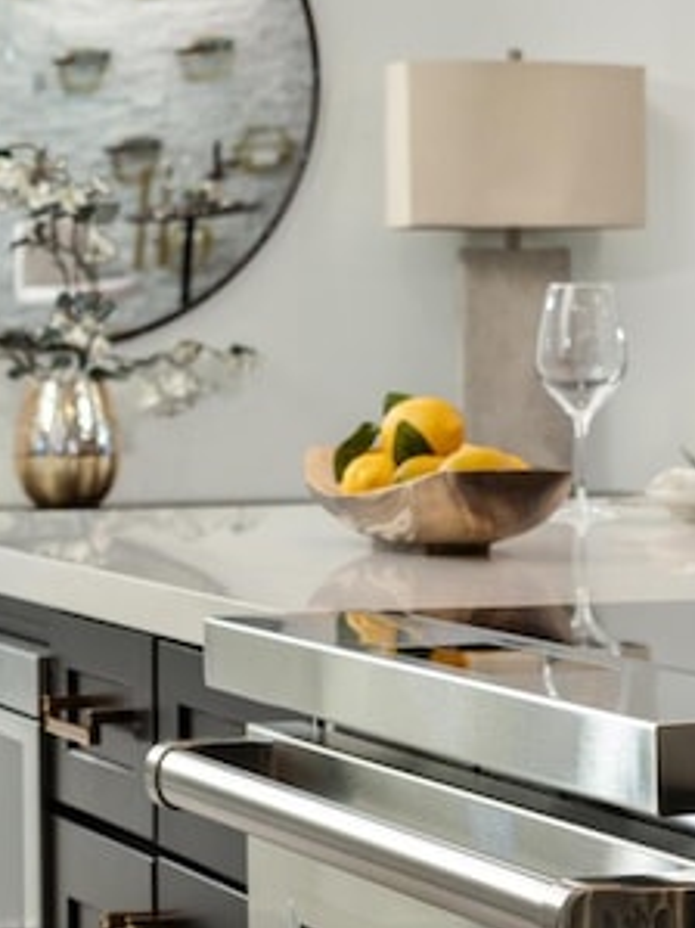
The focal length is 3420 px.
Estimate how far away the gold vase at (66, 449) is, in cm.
569.9
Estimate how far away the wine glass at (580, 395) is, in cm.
284.6
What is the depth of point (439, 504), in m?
3.072
